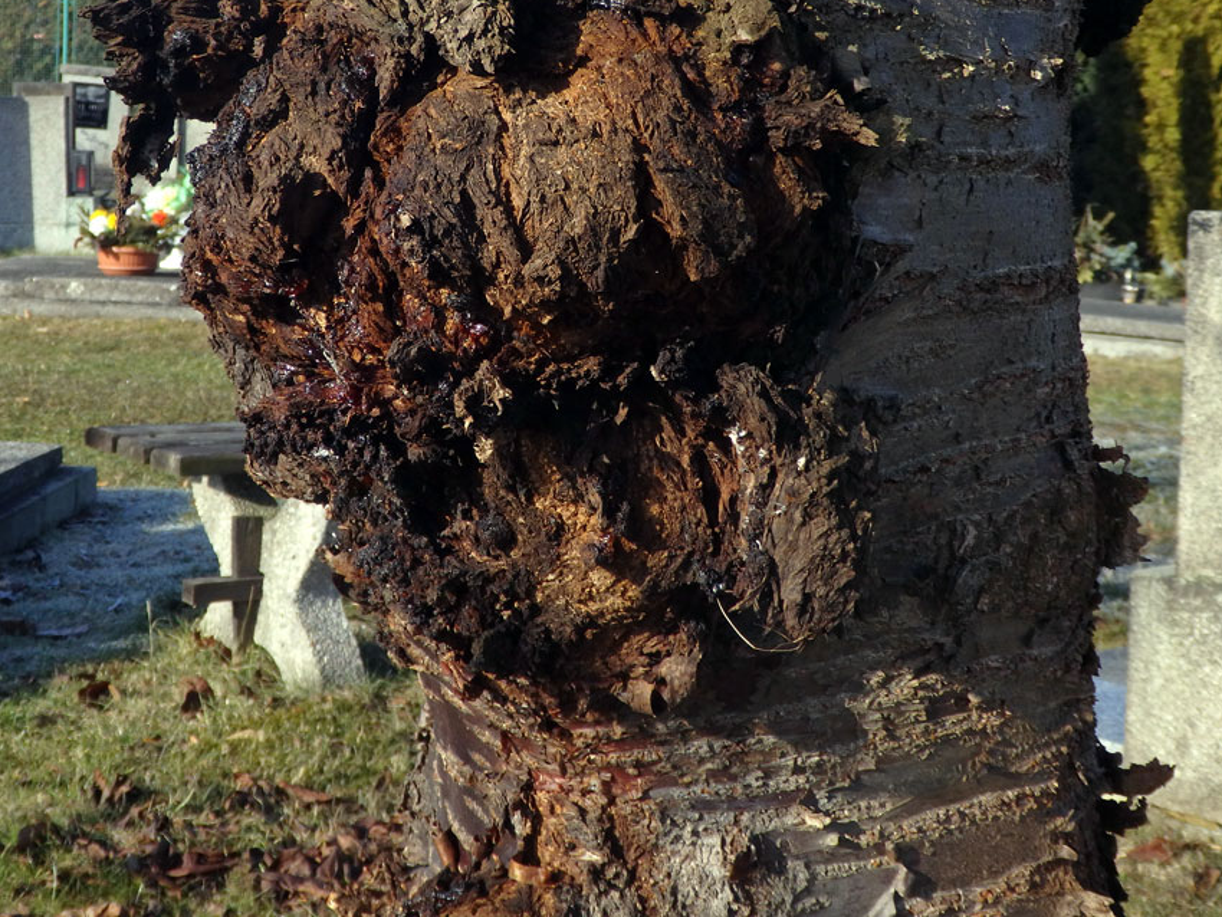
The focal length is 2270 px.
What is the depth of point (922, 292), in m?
1.928
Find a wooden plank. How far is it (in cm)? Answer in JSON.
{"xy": [155, 434], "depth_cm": 380.4}
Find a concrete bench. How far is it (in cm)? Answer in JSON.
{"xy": [252, 554], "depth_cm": 366.0}
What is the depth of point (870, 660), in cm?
192.8
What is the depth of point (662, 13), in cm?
186.8
